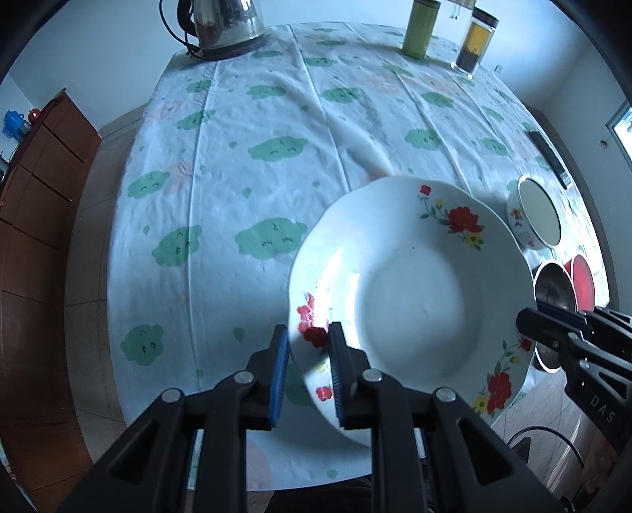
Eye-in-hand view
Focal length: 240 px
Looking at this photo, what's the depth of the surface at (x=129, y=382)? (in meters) 0.199 meters
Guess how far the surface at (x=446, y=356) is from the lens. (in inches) 5.5 inches
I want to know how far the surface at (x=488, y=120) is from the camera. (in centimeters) 30.8 centimeters
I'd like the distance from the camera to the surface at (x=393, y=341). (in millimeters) 144 millimeters
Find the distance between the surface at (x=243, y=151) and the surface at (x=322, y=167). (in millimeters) 105 millimeters
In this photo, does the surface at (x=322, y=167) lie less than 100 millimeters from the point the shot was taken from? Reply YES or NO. NO
